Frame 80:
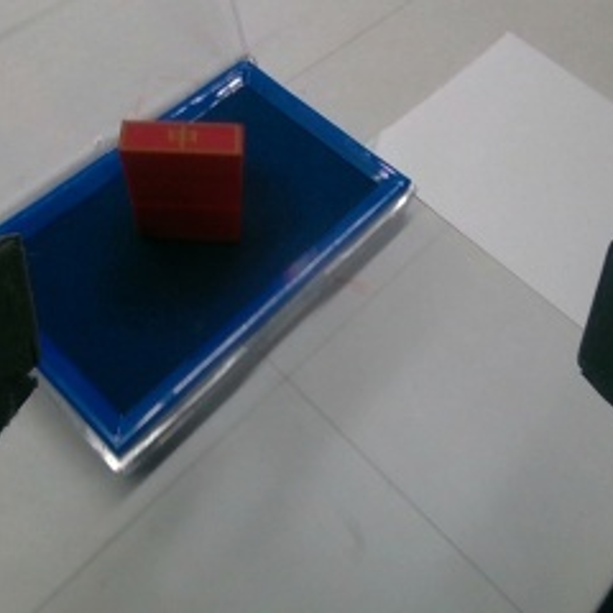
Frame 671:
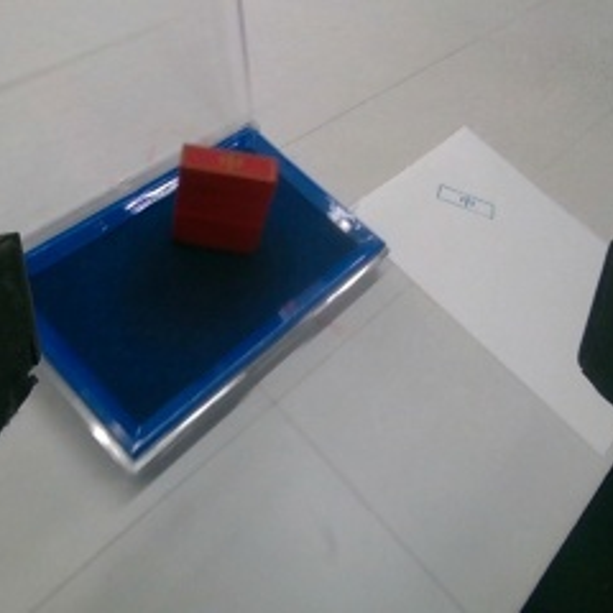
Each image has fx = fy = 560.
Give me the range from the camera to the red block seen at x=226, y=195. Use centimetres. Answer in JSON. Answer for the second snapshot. {"estimate_cm": 19}
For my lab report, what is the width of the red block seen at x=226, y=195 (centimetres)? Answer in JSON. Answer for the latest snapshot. {"estimate_cm": 3}
